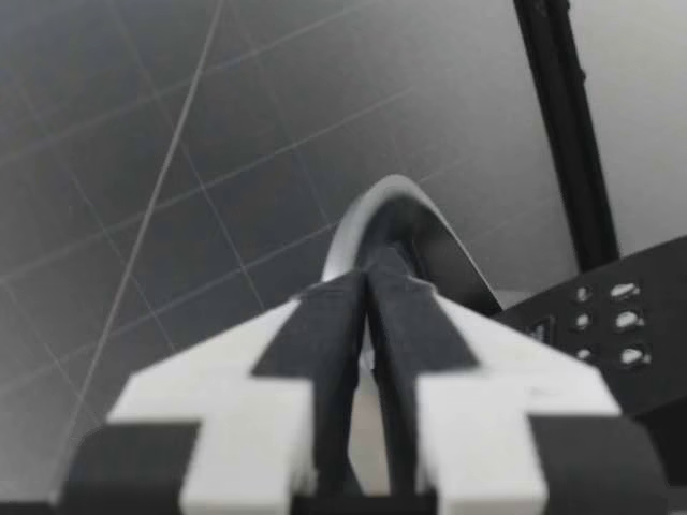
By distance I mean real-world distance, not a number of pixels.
As the crow flies, the point at (x=19, y=222) to the point at (x=164, y=176) is 7 cm.
The point at (x=417, y=298) is at a depth of 10 cm.
The actual distance between the point at (x=184, y=280) and the point at (x=395, y=47) is close to 16 cm.
In camera coordinates, the point at (x=19, y=222) has a depth of 31 cm.
The picture puts the point at (x=62, y=392) at a depth of 34 cm.
From the viewpoint of this photo, the point at (x=395, y=47) is 34 cm away.
Measured from the camera, the point at (x=184, y=280) is 34 cm away.
